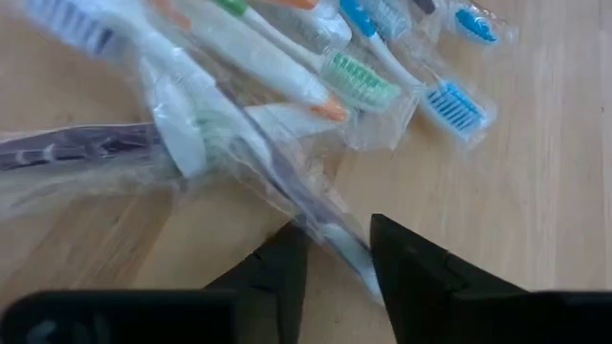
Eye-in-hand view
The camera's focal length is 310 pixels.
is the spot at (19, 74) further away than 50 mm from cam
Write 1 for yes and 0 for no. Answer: 1
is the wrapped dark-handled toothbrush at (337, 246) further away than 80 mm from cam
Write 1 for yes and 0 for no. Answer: 1
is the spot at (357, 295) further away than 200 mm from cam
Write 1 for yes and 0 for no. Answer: 0
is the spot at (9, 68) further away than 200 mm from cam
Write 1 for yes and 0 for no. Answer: 0
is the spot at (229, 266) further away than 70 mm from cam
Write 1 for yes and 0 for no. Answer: 1
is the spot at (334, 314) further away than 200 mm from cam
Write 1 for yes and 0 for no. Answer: 0
